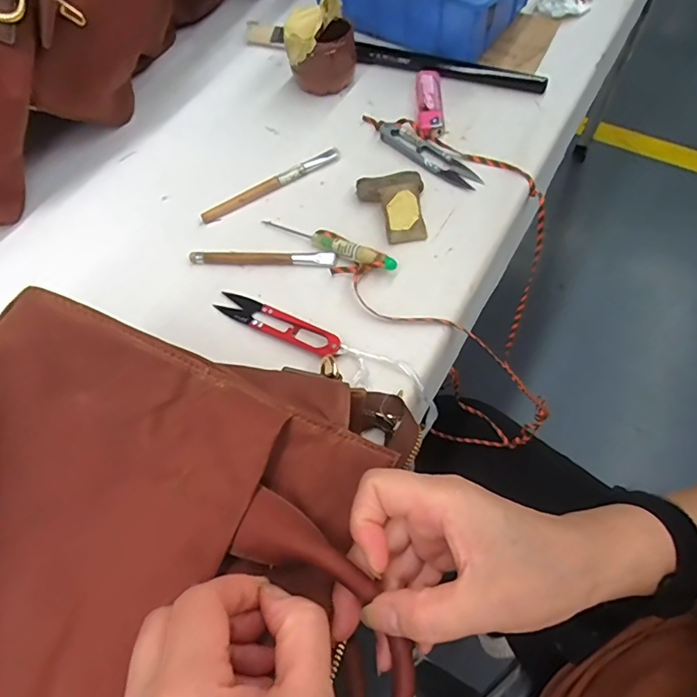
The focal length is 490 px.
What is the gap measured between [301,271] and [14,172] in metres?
0.234

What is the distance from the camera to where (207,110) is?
46.9cm

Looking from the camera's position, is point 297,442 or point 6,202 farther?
point 6,202

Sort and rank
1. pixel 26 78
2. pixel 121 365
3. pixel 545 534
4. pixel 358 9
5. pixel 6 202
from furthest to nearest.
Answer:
pixel 358 9 > pixel 6 202 > pixel 26 78 > pixel 121 365 > pixel 545 534

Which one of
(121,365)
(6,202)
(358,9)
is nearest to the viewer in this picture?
(121,365)

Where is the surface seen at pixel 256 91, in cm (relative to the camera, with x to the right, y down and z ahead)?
(-8.7, -24.4, 47.8)

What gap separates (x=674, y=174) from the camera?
1261 mm

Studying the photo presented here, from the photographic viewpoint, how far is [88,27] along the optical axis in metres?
0.378

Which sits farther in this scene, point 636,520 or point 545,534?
point 636,520

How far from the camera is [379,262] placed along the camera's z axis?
357 millimetres

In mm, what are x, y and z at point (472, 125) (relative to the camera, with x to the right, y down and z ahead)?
(107, -193, 424)

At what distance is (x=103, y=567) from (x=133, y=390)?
8.3 centimetres

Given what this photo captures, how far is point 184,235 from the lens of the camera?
15.67 inches

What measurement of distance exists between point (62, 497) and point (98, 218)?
0.879 ft

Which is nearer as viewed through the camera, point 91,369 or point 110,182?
point 91,369

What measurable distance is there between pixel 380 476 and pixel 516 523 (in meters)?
0.066

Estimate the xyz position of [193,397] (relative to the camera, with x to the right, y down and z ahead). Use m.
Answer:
(-0.079, 0.026, 0.255)

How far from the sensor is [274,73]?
0.488m

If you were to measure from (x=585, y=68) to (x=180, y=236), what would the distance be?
1.302 ft

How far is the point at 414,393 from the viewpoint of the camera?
12.73 inches

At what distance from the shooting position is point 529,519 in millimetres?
226

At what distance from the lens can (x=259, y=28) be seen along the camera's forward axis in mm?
505
